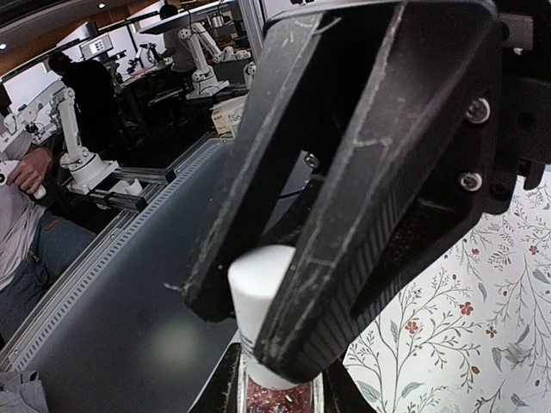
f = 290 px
Which sits closer to the camera, the point at (x=99, y=33) or the point at (x=34, y=73), in this frame?
point at (x=34, y=73)

Is the point at (x=460, y=374) nearer the camera than the point at (x=484, y=200), or is it the reverse?
point at (x=484, y=200)

Depth reading at the point at (x=58, y=401) in cm? Round it.
29

Camera-to-point at (x=263, y=14) range in cm? Round it.
56

How far is the point at (x=34, y=73) away from the point at (x=58, y=401) in cm? Round it.
320

What is the depth value of the point at (x=295, y=146) in cm? Round it.
6

How far apart are the point at (x=295, y=146) and the point at (x=484, y=200) in real space, point to point in cm? Round it.
6

